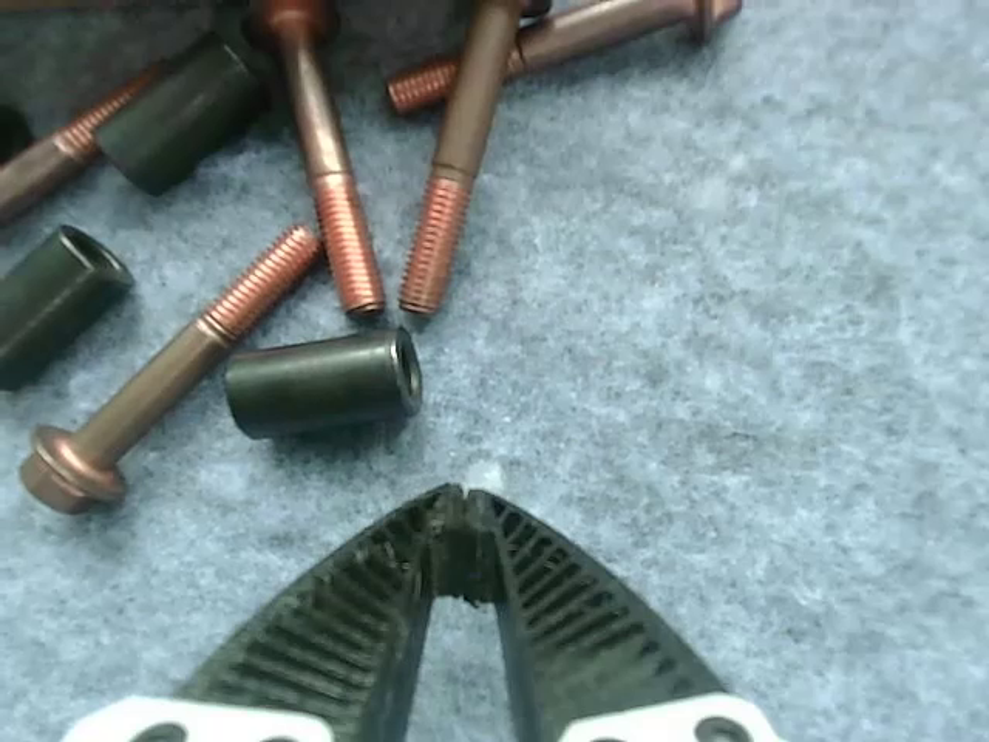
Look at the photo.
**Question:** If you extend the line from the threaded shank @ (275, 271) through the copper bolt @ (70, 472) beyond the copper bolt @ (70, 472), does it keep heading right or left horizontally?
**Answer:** left

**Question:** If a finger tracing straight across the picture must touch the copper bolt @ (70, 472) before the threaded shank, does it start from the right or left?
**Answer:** left

